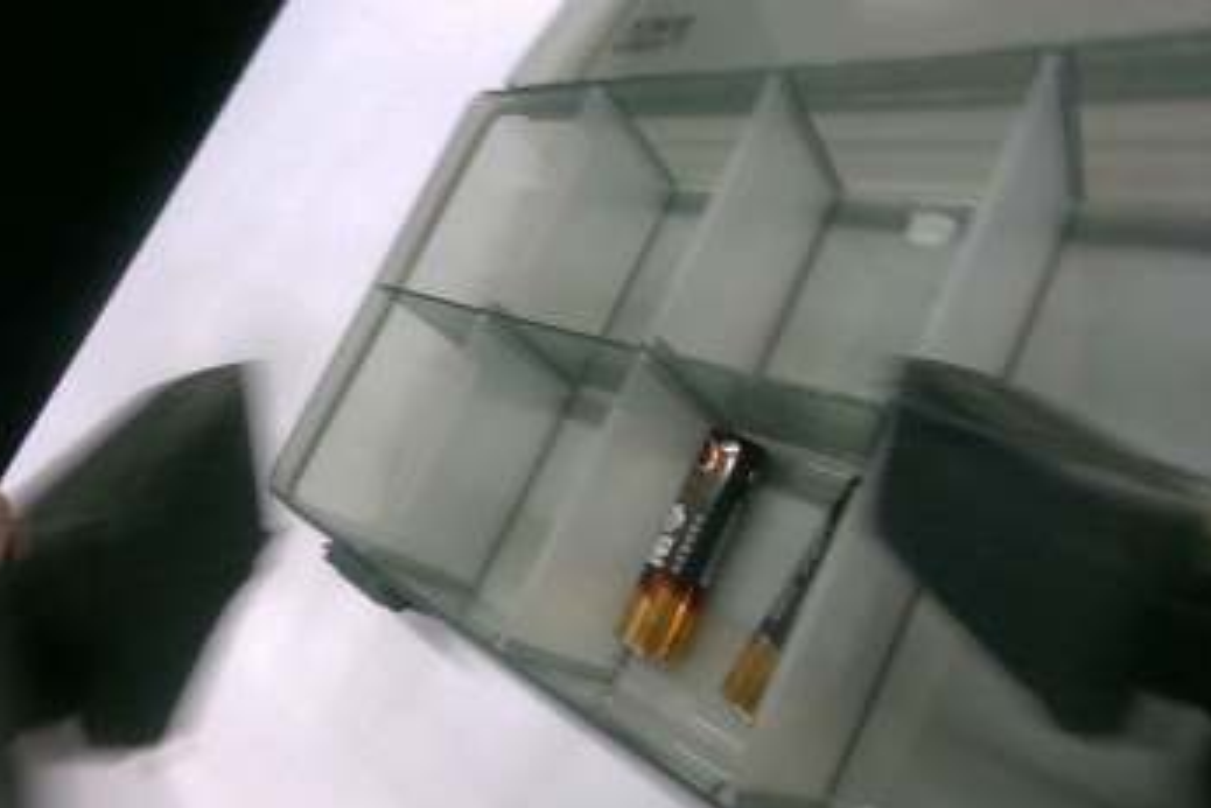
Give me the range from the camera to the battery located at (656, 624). 14.9 cm
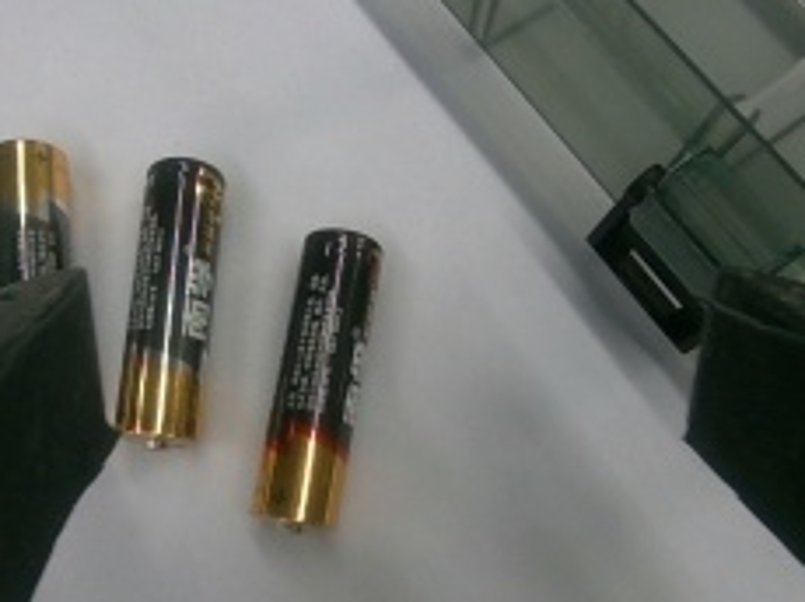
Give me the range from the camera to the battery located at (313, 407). 12.3 cm
